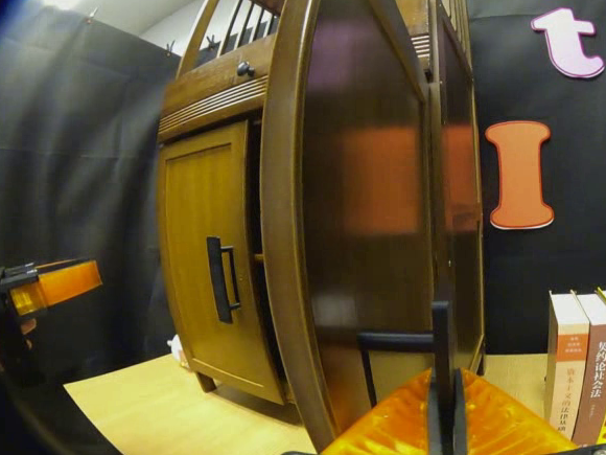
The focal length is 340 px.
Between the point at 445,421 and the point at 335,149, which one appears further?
the point at 335,149

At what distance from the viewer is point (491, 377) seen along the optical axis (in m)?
0.644

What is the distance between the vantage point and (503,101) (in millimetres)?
745

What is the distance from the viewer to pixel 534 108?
69.5 centimetres

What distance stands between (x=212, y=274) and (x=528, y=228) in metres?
0.768

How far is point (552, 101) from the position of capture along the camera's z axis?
2.176 feet

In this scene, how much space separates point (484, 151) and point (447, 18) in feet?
1.650

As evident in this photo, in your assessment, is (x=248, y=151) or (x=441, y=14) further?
(x=248, y=151)

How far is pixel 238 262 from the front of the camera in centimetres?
54.4

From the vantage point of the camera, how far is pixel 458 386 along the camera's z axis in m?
0.103

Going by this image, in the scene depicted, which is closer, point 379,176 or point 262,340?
point 379,176

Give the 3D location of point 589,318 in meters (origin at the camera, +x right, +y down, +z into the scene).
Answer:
(0.352, 0.146, 0.295)

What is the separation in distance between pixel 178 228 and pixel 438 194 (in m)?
0.523

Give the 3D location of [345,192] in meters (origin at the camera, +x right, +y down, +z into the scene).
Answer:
(0.020, -0.019, 0.158)

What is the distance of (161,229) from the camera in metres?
0.706

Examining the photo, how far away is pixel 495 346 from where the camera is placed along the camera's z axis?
79.6 cm

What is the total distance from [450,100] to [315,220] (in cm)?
37.2

